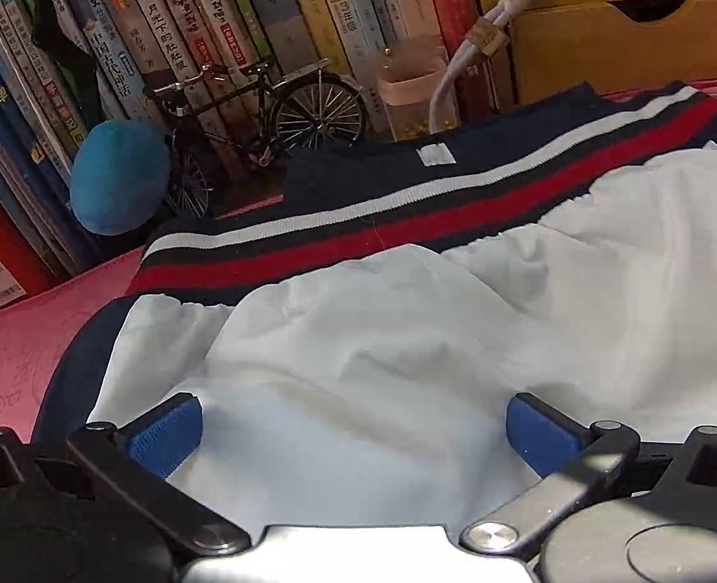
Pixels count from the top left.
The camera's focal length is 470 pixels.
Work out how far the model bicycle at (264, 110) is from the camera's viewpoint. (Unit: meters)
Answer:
0.296
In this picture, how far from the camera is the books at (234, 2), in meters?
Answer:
0.259
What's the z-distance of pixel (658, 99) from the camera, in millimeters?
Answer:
199
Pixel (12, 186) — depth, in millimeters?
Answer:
268
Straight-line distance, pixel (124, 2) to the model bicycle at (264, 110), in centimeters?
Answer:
12.7
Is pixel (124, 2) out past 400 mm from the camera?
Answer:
no
